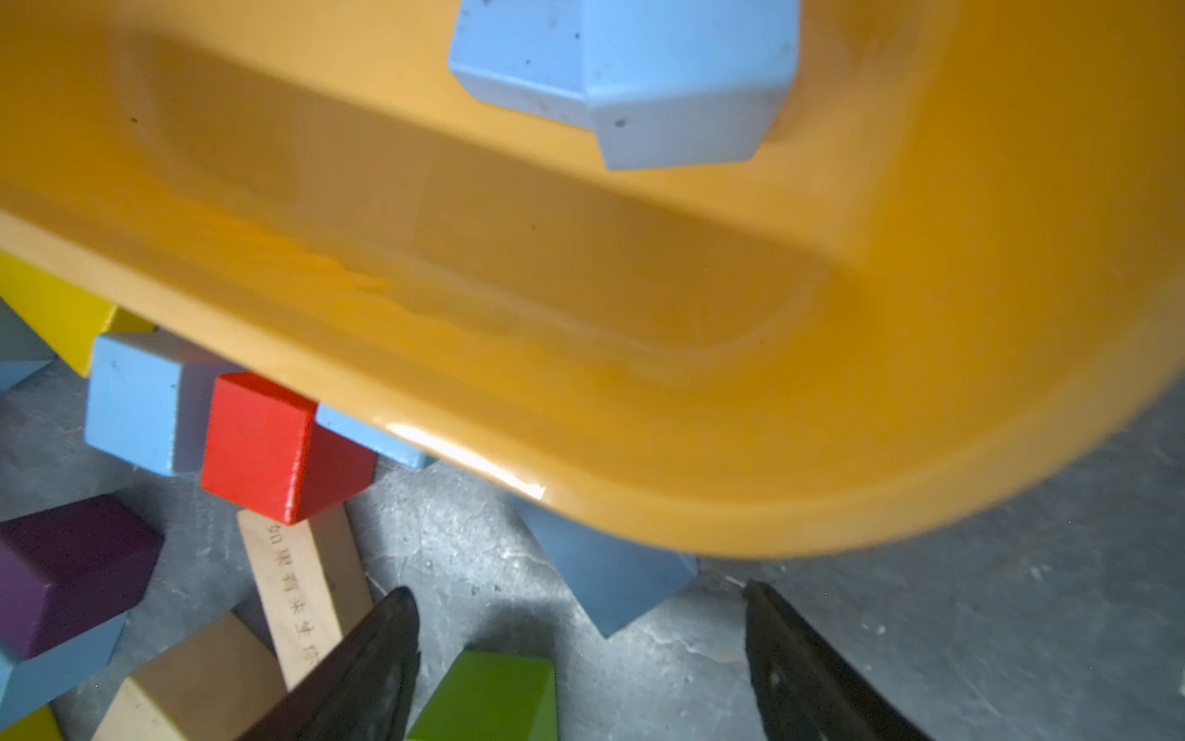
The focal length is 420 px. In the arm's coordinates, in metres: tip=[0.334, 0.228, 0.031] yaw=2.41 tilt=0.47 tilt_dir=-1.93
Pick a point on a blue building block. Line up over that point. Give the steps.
Blue building block: pixel (619, 575)
Spot straight below the gripper: (587, 586)
Gap right in the image ~ 0.008 m
Gap up in the image ~ 0.003 m
Image right, in the arm's axes = (cos(yaw), sin(yaw)) = (cos(2.41), sin(2.41)) = (-0.744, 0.668)
Image up, in the arm's axes = (-sin(yaw), cos(yaw)) = (-0.668, -0.744)
Move = gap right * image right + gap up * image up = 0.008 * (-0.744, 0.668) + 0.003 * (-0.668, -0.744) = (-0.008, 0.003) m
Goal = tip + move = (0.334, 0.228) + (-0.008, 0.003) = (0.326, 0.231) m
Distance to move = sqrt((-0.008)**2 + 0.003**2) = 0.009 m
Lined up to begin with (within 0.02 m)? 0.009 < 0.02, so yes
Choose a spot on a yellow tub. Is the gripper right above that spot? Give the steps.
Yellow tub: pixel (286, 186)
Spot straight below the gripper: (587, 586)
Gap right in the image ~ -0.093 m
Gap up in the image ~ 0.101 m
Image right, in the arm's axes = (cos(yaw), sin(yaw)) = (cos(2.41), sin(2.41)) = (-0.744, 0.668)
Image up, in the arm's axes = (-sin(yaw), cos(yaw)) = (-0.668, -0.744)
Move = gap right * image right + gap up * image up = -0.093 * (-0.744, 0.668) + 0.101 * (-0.668, -0.744) = (0.002, -0.137) m
Goal = tip + move = (0.334, 0.228) + (0.002, -0.137) = (0.336, 0.091) m
Distance to move = sqrt(0.002**2 + (-0.137)**2) = 0.137 m
Lined up (within 0.02 m)? 0.137 >= 0.02, so no
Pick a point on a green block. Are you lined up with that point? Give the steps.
Green block: pixel (491, 701)
Spot straight below the gripper: (587, 586)
Gap right in the image ~ -0.025 m
Gap up in the image ~ -0.032 m
Image right, in the arm's axes = (cos(yaw), sin(yaw)) = (cos(2.41), sin(2.41)) = (-0.744, 0.668)
Image up, in the arm's axes = (-sin(yaw), cos(yaw)) = (-0.668, -0.744)
Move = gap right * image right + gap up * image up = -0.025 * (-0.744, 0.668) + (-0.032) * (-0.668, -0.744) = (0.040, 0.007) m
Goal = tip + move = (0.334, 0.228) + (0.040, 0.007) = (0.374, 0.235) m
Distance to move = sqrt(0.040**2 + 0.007**2) = 0.041 m
Lined up (within 0.02 m)? 0.041 >= 0.02, so no
